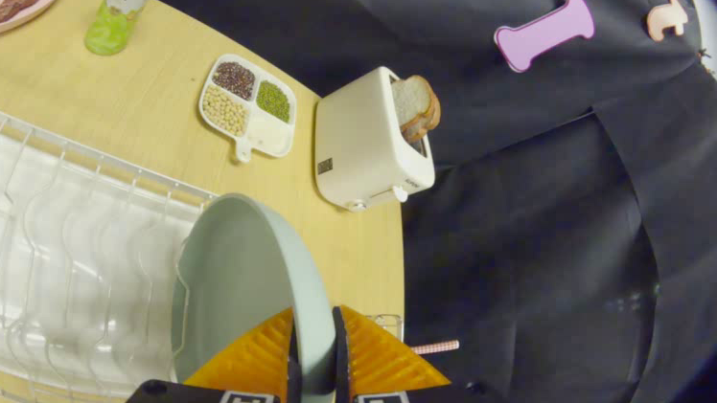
the wooden table located at column 128, row 106–the surface at column 536, row 138 distance: 1.031 m
nearer the camera, the surface at column 463, row 302 or the surface at column 372, row 292: the surface at column 372, row 292
distance from camera to the wooden table located at column 128, row 106: 0.279 m
